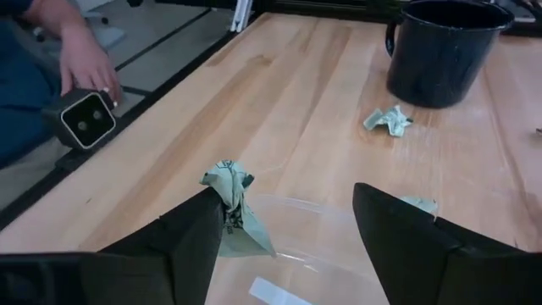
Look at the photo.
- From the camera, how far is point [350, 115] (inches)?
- Somewhere near 11.9 inches.
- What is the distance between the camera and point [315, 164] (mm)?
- Looks like 255 millimeters.
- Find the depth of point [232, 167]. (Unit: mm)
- Roughly 105 millimeters from the viewpoint.
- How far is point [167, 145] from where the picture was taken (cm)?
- Approximately 28.3 centimeters.
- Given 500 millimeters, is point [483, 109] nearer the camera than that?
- Yes.
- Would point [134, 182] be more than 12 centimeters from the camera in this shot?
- Yes.
